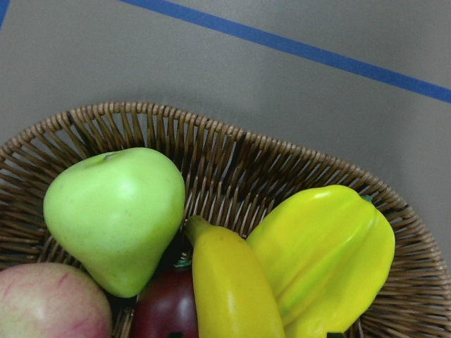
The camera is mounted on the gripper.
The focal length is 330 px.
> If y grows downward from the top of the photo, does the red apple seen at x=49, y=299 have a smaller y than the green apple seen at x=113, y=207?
no
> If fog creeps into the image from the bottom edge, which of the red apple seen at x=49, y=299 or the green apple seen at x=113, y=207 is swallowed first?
the red apple
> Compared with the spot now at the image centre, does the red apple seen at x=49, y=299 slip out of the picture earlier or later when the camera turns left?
later
